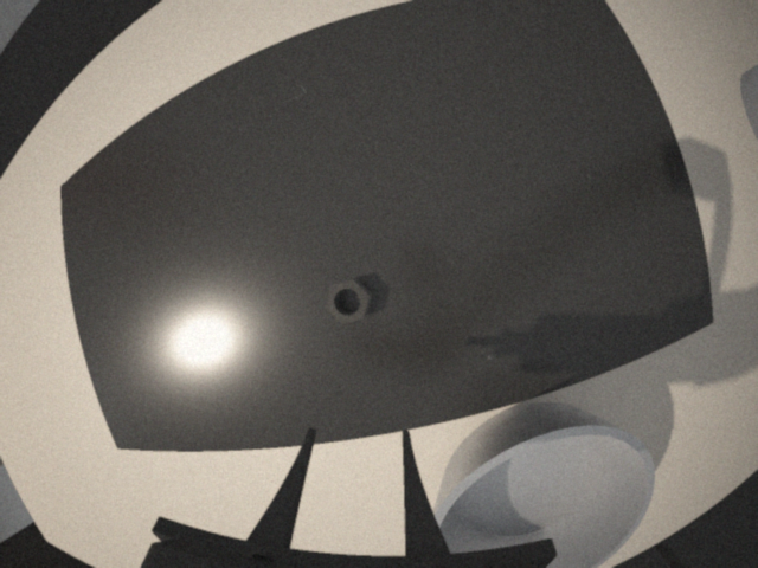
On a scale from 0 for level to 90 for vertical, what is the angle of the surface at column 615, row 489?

approximately 79 degrees

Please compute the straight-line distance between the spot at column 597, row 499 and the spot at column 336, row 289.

approximately 20cm

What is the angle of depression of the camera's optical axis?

approximately 82 degrees

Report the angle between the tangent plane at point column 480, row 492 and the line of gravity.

approximately 90 degrees

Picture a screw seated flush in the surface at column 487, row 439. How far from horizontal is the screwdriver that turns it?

approximately 10 degrees

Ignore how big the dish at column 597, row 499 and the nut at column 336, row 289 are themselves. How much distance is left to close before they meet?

approximately 8cm

